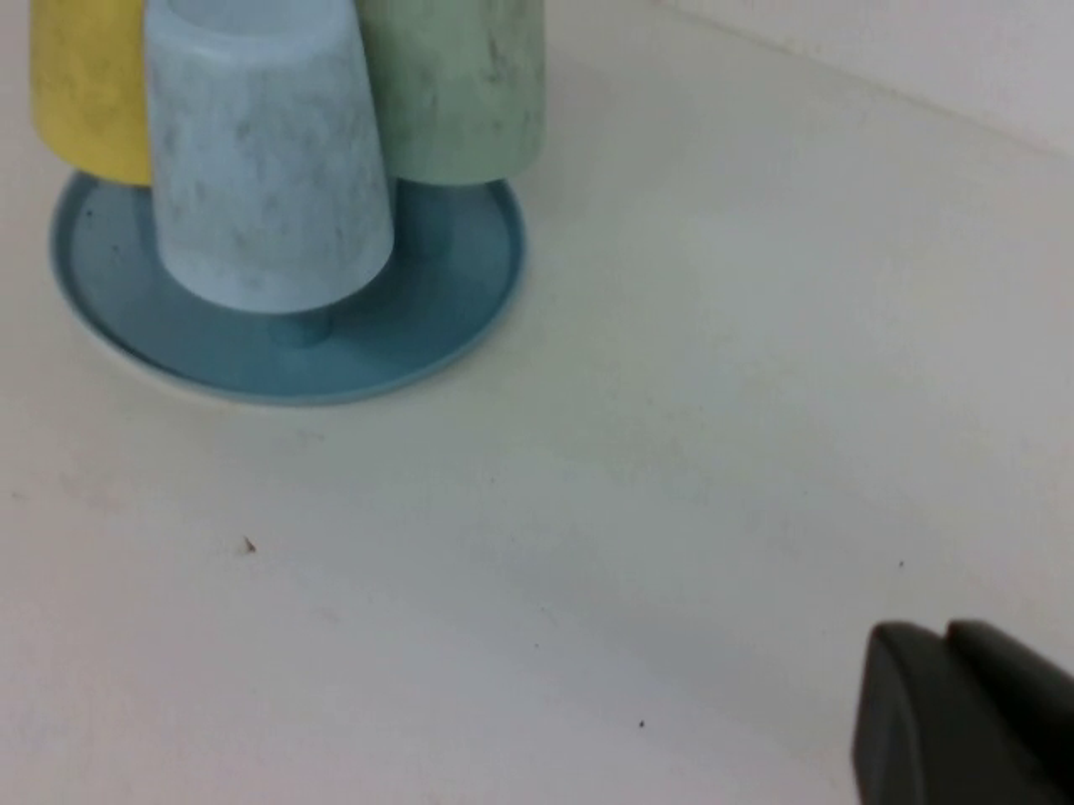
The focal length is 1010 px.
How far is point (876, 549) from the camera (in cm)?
37.0
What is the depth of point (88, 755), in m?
0.30
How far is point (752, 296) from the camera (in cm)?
44.3
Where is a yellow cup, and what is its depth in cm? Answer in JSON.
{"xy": [88, 74], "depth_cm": 33.4}
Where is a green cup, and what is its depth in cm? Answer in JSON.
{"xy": [457, 66], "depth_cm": 35.5}
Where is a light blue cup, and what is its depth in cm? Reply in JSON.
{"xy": [271, 185], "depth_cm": 31.9}
